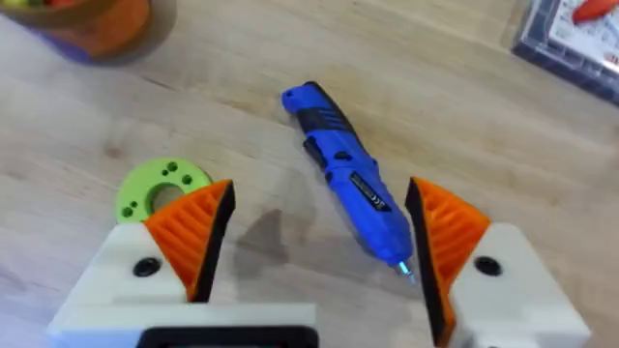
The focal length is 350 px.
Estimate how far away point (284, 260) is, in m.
0.354
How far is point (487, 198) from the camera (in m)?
0.393
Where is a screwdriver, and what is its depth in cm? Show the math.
Pixel: (353, 188)
Opposite edges: (300, 85), (410, 275)
Size in the image = √((410 − 300)² + (275 − 85)²) = 220 px
Physical size ≈ 22.0 cm
Distance = focal length × physical size / size in the image = 350 × 22.0 / 220 = 35.0 cm
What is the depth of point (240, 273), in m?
0.347
